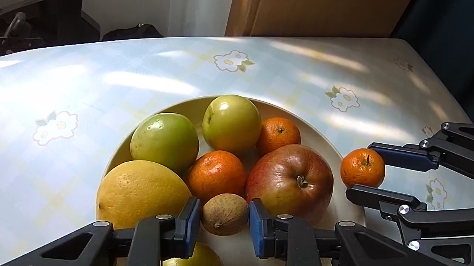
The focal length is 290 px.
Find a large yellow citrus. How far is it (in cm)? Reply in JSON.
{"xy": [136, 191], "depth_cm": 14.9}
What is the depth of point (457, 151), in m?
0.156
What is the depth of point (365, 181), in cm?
19.0
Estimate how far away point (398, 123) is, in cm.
31.0
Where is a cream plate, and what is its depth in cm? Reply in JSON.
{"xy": [235, 249], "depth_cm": 19.3}
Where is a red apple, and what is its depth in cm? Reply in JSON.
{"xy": [292, 180], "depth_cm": 16.8}
